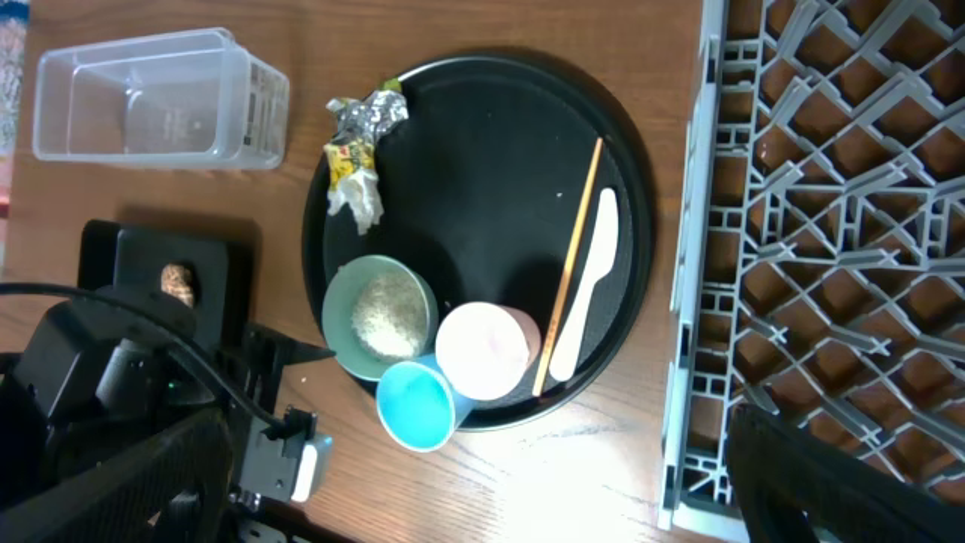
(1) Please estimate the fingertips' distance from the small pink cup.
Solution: ~0.292 m
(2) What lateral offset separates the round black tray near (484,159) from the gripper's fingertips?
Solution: 0.004 m right
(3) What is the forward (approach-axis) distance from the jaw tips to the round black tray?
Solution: ~0.408 m
